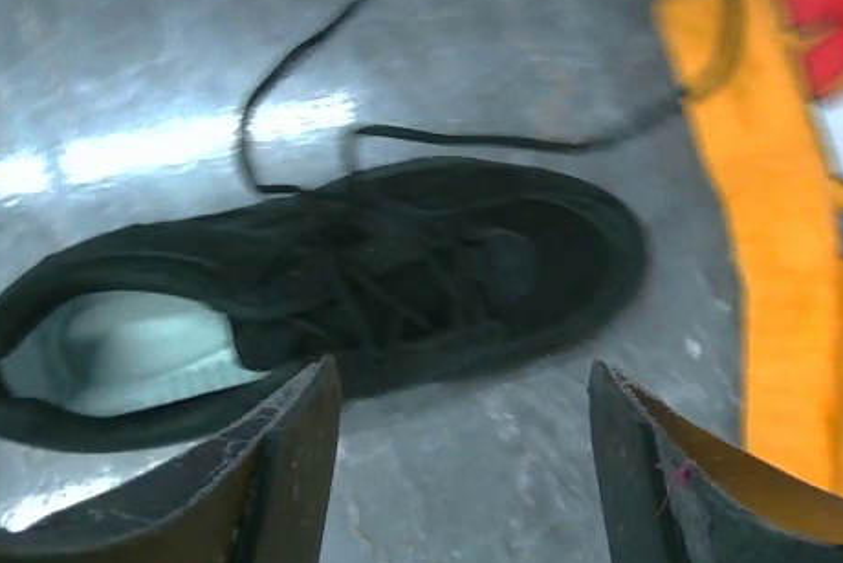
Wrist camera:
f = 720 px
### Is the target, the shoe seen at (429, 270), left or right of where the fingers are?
left

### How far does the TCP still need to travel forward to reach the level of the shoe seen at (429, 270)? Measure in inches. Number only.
3.9

